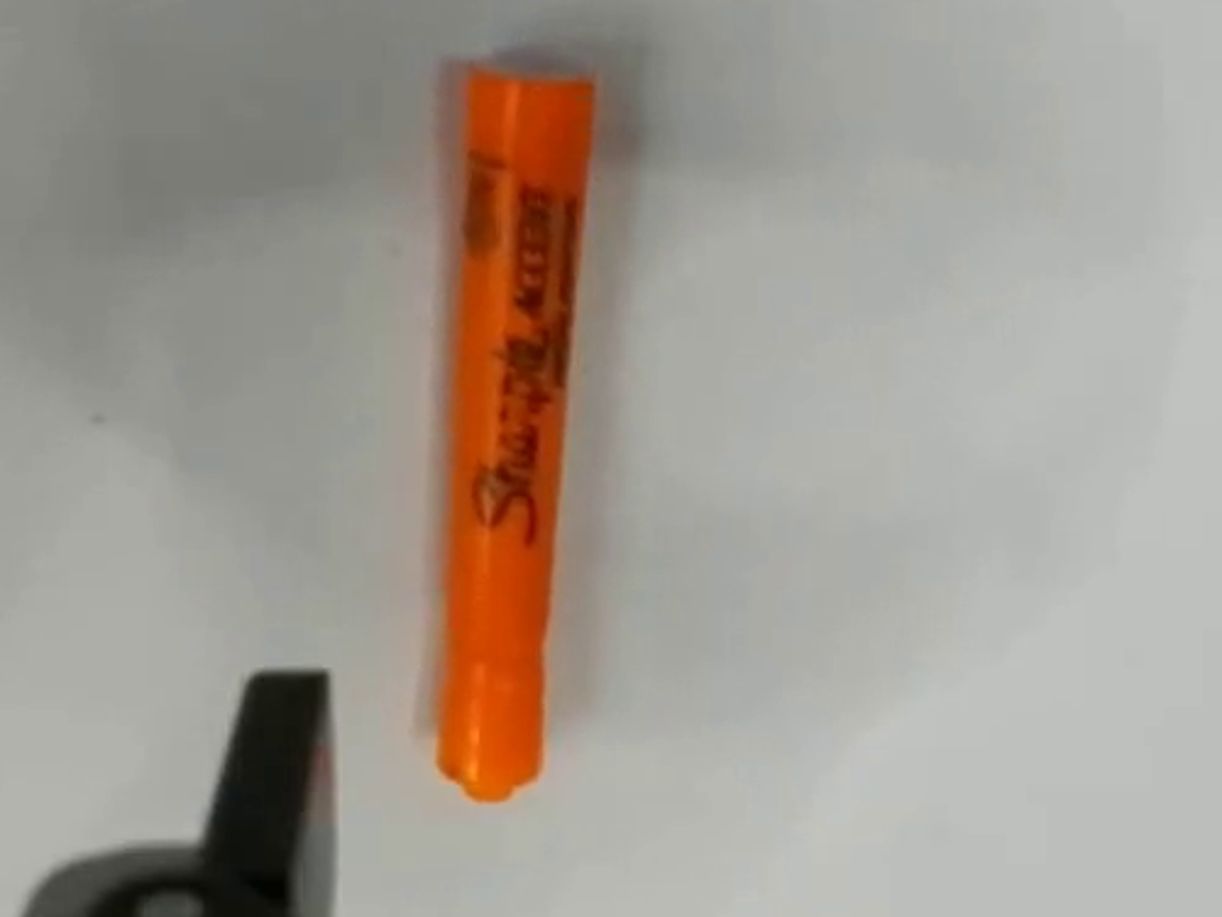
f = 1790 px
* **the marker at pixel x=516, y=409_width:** 0.018 m
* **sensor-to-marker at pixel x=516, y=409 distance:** 0.264 m
